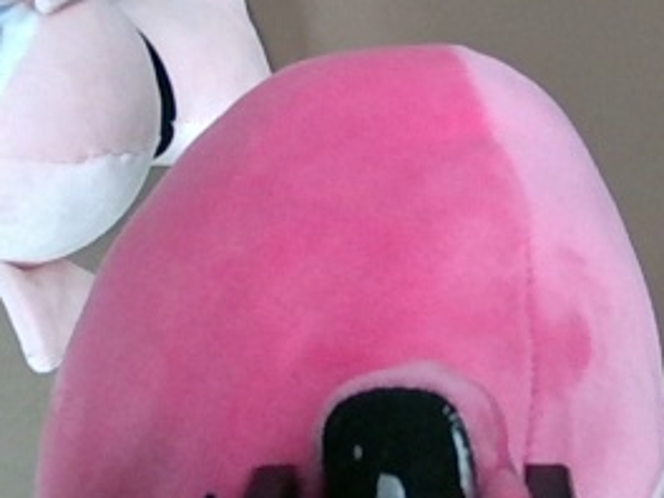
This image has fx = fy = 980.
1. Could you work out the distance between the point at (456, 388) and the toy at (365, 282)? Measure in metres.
0.030 metres or so.
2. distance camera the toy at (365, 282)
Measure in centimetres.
I'd estimate 16.3 centimetres.
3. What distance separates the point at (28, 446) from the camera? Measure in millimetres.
Maybe 580 millimetres.
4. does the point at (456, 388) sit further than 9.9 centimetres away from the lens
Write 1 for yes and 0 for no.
1
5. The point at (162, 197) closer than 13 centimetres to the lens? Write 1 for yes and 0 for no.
0
